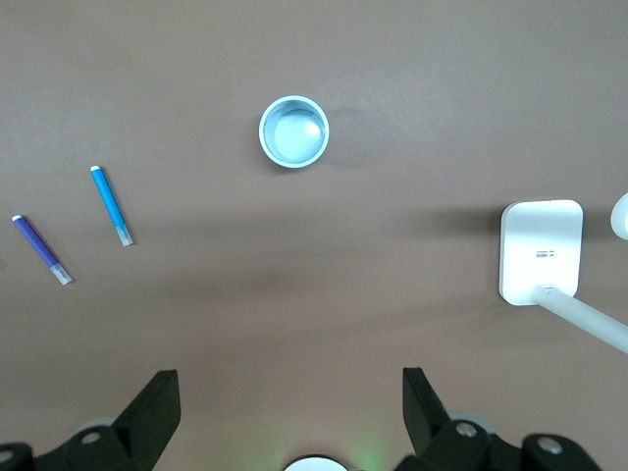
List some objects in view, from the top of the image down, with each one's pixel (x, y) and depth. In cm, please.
- light blue cup: [293, 130]; 56.9 cm
- blue marker: [99, 177]; 58.5 cm
- blue marker: [19, 221]; 60.1 cm
- white desk lamp: [541, 241]; 58.5 cm

